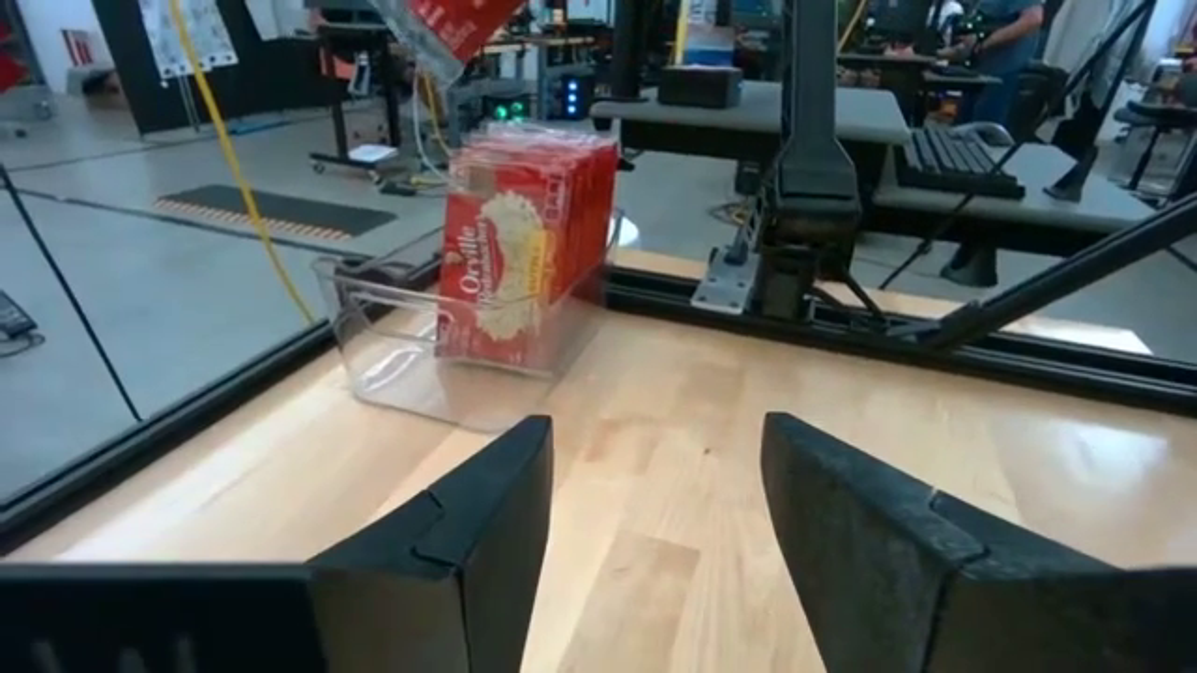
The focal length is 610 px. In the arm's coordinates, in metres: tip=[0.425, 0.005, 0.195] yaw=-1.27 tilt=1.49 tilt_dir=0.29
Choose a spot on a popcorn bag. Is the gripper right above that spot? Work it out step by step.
Popcorn bag: pixel (530, 202)
Spot straight below the gripper: below the image
Offset right in the image ≈ -0.063 m
Offset up in the image ≈ 0.368 m
Image right, in the arm's axes = (cos(yaw), sin(yaw)) = (cos(-1.27), sin(-1.27)) = (0.296, -0.955)
Image up, in the arm's axes = (-sin(yaw), cos(yaw)) = (0.955, 0.296)
Move = offset right * image right + offset up * image up = -0.063 * (0.296, -0.955) + 0.368 * (0.955, 0.296) = (0.333, 0.169) m
Goal = tip + move = (0.425, 0.005) + (0.333, 0.169) = (0.758, 0.174) m
Distance to move = sqrt(0.333^2 + 0.169^2) = 0.373 m
Lined up (within 0.02 m)? 0.373 >= 0.02, so no
